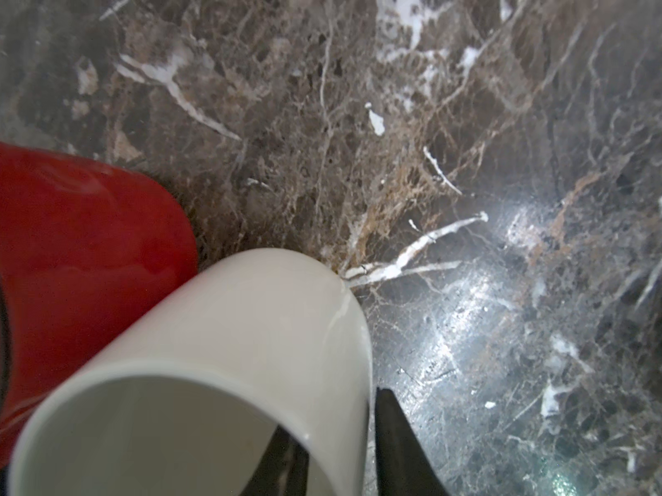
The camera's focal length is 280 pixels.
Operator: How far away does the point at (120, 100) sit from the point where this was shot?
A. 1.7 in
B. 5.7 in
C. 0.9 in
D. 3.1 in
Robot: B
Operator: Range to the red mug located at (77, 236)?
A. 1.8 in
B. 3.4 in
Robot: B
Operator: How far from the camera would you say the point at (383, 354) is?
A. 2.1 in
B. 9.5 in
C. 5.8 in
D. 3.5 in
Robot: C
Operator: What distance is the point at (22, 224) from the camera at?
A. 2.9 in
B. 6.2 in
Robot: A
Operator: Guess how far the point at (55, 123) is from the lens.
A. 17.7 in
B. 30.8 in
C. 5.9 in
D. 10.2 in
Robot: C
